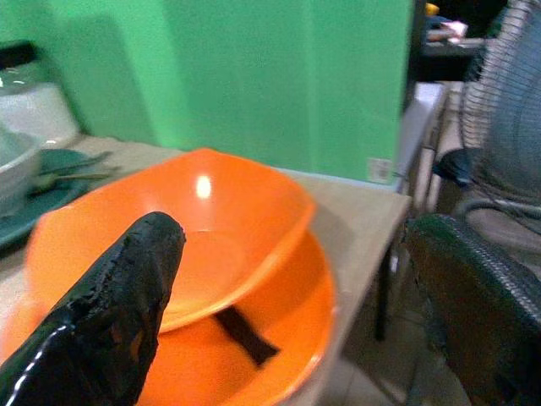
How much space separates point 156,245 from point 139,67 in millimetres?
434

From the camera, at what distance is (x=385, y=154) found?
334mm

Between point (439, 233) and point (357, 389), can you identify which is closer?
point (439, 233)

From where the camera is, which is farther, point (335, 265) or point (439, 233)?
point (335, 265)

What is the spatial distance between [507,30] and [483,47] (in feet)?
0.117

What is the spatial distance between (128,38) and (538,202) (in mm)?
712

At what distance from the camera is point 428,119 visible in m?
0.470

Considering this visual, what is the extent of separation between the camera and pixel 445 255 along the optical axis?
80 mm

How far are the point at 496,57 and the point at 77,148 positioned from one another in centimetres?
66.0

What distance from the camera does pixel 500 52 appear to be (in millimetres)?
490

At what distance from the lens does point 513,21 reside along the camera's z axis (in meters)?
0.463

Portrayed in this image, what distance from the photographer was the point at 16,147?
0.404m

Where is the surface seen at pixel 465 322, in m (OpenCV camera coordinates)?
(0.042, 0.027, 0.073)

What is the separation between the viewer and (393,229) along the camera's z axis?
308 millimetres

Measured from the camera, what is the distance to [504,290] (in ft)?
0.207

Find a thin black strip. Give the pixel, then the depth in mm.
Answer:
[245,335], 227 mm

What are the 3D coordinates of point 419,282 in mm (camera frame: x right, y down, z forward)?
(41, 23, 93)
